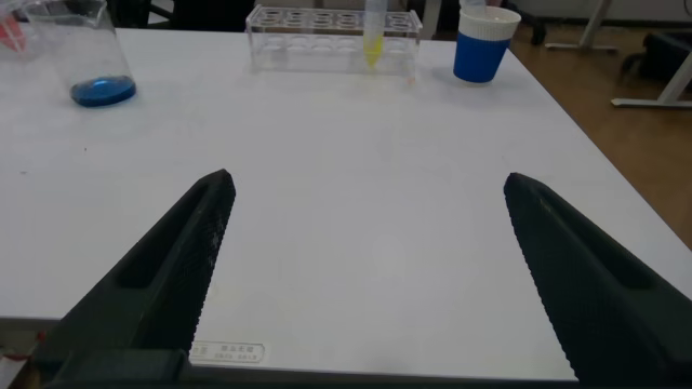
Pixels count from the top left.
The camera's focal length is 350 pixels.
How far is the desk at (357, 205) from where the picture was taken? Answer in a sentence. That's 32.5 centimeters.
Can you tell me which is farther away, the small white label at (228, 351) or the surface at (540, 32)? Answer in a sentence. My answer is the surface at (540, 32).
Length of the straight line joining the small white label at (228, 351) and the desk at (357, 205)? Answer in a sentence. I get 16.2 centimeters.
